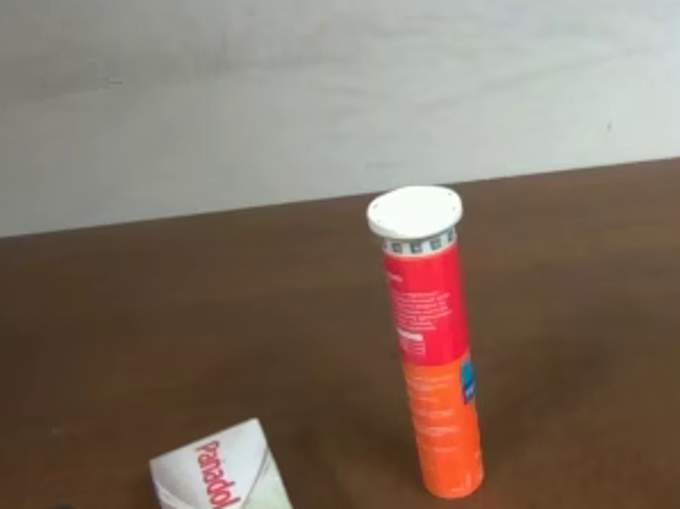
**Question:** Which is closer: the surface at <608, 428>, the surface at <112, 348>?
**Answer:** surface at <608, 428>

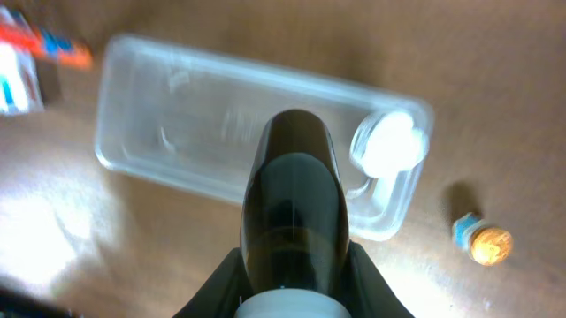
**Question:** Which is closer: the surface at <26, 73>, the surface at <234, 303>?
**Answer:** surface at <234, 303>

